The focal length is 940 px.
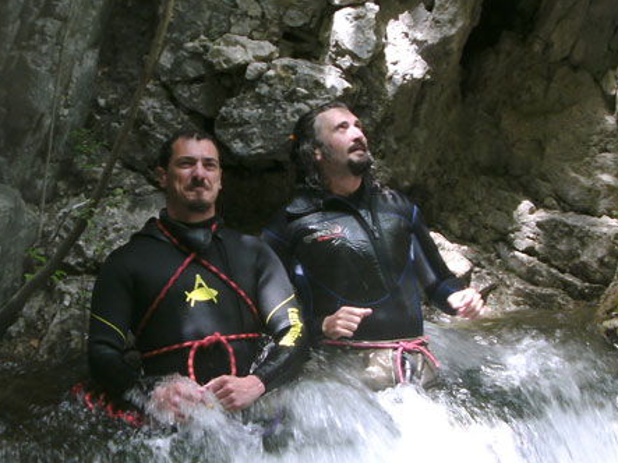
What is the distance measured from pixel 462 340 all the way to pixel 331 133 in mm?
1341

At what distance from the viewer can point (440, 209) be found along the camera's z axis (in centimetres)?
627

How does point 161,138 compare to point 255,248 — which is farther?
point 161,138

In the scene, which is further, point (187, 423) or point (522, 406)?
point (522, 406)

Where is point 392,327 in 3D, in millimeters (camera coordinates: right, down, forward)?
(386, 452, 4544)

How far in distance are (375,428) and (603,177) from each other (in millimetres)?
2728

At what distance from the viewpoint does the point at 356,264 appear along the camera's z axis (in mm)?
4553

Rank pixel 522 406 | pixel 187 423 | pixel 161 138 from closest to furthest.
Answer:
pixel 187 423 → pixel 522 406 → pixel 161 138

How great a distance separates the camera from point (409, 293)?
465cm

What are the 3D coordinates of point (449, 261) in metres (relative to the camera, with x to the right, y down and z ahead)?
(0.84, 0.18, 5.89)

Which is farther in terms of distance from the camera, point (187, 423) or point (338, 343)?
point (338, 343)

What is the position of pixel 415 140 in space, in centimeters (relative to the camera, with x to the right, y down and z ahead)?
(63, -56, 587)

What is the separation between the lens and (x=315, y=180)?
4.71m

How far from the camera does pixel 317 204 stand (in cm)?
467

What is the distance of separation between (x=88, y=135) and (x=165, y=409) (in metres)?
2.14

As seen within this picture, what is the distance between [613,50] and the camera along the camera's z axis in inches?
241

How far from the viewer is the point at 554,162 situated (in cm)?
616

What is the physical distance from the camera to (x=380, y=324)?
454cm

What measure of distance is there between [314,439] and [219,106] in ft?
7.40

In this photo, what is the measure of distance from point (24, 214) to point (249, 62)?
1540mm

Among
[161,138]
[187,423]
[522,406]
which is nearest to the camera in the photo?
[187,423]

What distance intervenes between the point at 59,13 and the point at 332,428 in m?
2.49

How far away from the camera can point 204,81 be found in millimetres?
5398
